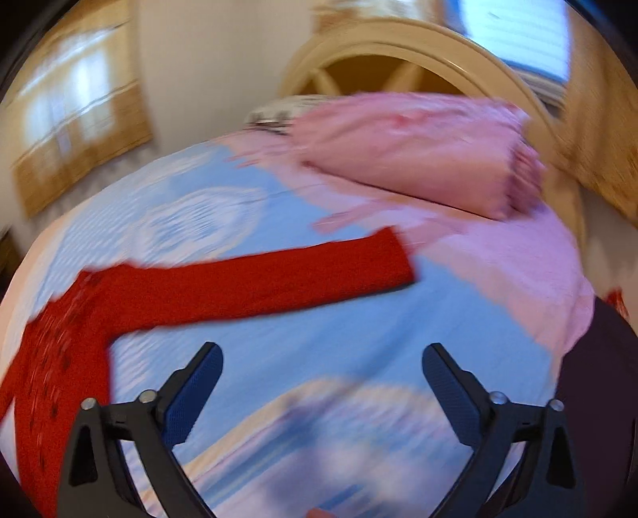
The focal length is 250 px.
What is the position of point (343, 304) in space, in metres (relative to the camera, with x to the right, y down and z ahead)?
(0.022, 0.029, 0.234)

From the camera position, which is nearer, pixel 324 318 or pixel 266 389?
pixel 266 389

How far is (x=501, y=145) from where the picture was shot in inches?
11.65

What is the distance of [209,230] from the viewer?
0.40 metres

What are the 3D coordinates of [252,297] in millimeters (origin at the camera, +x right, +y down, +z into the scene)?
(-73, 24, 255)

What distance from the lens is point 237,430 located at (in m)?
0.14

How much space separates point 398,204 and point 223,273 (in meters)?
0.29

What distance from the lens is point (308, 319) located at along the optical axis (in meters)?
0.23

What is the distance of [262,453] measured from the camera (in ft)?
0.41

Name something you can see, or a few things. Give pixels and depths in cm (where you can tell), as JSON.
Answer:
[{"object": "folded pink quilt", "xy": [419, 152], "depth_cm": 36.3}, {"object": "sweater", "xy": [239, 283], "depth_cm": 27.8}, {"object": "headboard", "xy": [399, 52]}]

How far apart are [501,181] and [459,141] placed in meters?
0.10

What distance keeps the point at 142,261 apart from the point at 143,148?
1962 millimetres

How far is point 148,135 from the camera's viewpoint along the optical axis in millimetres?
1433

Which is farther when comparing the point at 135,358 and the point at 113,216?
the point at 113,216

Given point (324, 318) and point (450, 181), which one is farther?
point (450, 181)

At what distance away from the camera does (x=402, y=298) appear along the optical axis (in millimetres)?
225

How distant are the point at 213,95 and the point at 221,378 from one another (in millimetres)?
2293

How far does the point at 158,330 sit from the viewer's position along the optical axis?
236 millimetres
